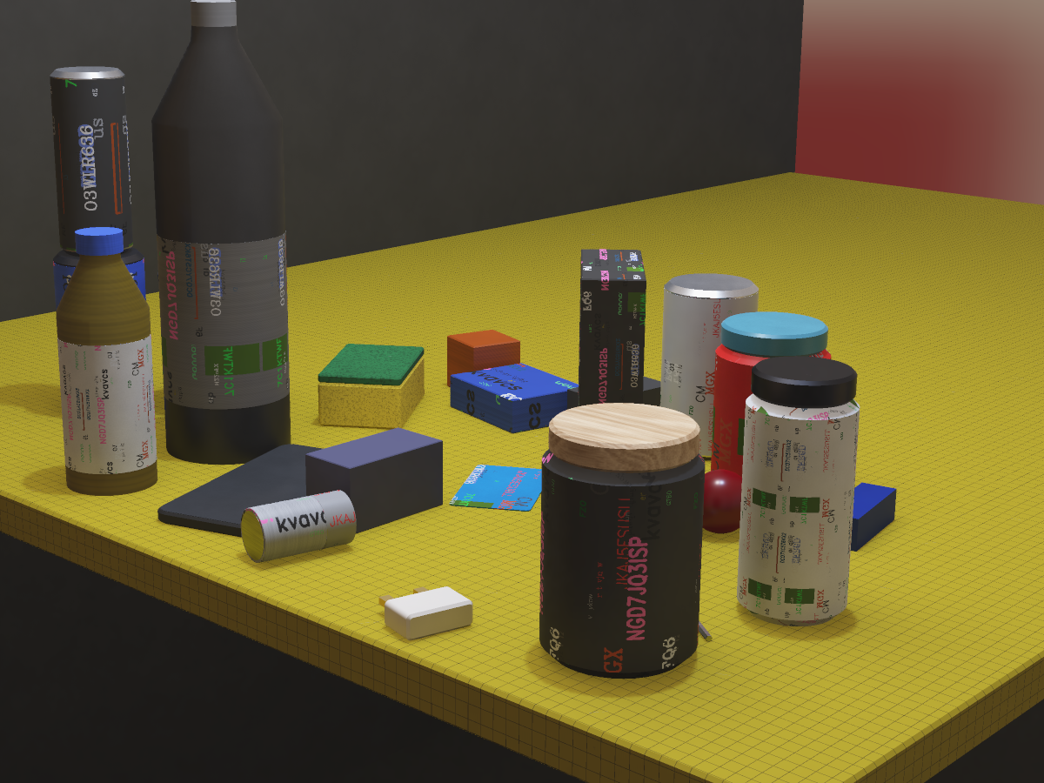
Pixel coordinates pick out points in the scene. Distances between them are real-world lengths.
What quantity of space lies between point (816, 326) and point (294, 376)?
492mm

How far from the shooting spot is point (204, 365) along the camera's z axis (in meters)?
1.209

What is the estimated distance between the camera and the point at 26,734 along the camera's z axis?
5.688 feet

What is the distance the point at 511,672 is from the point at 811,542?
0.579ft

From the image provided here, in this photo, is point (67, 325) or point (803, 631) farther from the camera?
point (67, 325)

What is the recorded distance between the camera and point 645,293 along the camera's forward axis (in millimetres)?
1033

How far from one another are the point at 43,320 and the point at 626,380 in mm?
771

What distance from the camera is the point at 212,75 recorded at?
1173 mm

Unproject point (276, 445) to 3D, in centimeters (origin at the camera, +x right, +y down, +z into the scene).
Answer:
(-17.2, 3.8, 124.5)

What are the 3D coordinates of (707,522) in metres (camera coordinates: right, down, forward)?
(0.114, 0.080, 1.092)

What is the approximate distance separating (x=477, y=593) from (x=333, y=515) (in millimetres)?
109

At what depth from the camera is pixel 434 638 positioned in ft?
3.107

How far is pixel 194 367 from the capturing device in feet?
3.975

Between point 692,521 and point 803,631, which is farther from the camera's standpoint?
point 803,631

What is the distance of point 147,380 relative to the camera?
1.163 meters

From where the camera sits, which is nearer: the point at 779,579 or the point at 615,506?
the point at 615,506

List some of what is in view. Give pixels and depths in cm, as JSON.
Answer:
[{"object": "card", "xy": [500, 488], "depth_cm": 118.3}, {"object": "battery", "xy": [297, 525], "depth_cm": 104.5}]

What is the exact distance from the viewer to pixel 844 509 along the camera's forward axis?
0.952 meters
